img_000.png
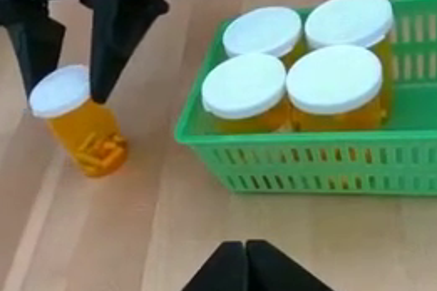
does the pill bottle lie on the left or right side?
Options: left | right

left

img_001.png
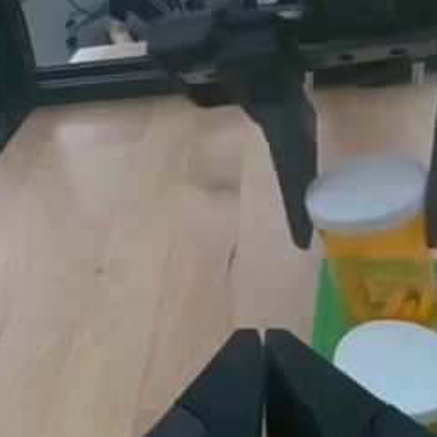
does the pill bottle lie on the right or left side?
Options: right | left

right

